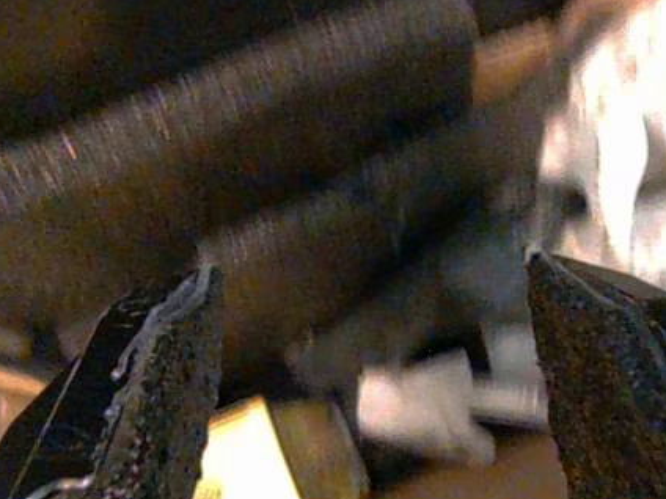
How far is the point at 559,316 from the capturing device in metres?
0.096

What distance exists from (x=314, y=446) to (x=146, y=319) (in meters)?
0.269

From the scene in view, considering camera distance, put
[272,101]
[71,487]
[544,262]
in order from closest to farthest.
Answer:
[71,487]
[544,262]
[272,101]

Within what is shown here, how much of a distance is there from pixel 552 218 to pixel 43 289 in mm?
238

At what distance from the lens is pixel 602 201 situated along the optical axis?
0.289 metres

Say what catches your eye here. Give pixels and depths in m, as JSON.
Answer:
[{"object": "yellow carton", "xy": [264, 488], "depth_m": 0.293}]

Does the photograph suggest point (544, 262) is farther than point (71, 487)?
Yes

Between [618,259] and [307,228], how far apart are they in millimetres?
144

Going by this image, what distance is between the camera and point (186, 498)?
86 millimetres

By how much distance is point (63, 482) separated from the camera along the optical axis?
0.199ft

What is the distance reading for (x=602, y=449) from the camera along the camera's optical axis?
0.268ft

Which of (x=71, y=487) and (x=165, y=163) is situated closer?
(x=71, y=487)

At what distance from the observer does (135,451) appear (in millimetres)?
66

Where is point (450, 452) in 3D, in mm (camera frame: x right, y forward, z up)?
(65, 366, -114)

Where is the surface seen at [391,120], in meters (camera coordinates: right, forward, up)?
(0.025, 0.272, 0.055)

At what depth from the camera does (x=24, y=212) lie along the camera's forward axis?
0.240m

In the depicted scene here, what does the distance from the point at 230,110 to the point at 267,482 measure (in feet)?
0.549

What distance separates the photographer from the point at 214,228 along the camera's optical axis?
0.963 feet
